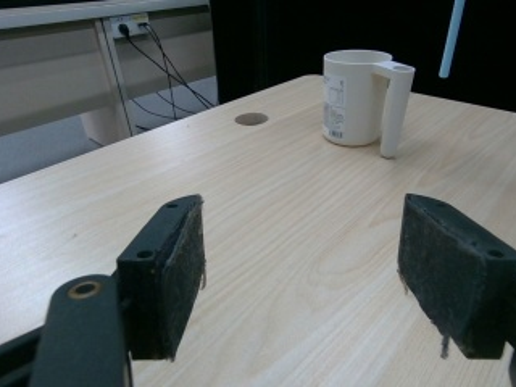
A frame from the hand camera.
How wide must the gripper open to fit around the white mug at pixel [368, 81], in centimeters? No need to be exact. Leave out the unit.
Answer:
9
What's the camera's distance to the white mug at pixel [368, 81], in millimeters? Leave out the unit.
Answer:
368
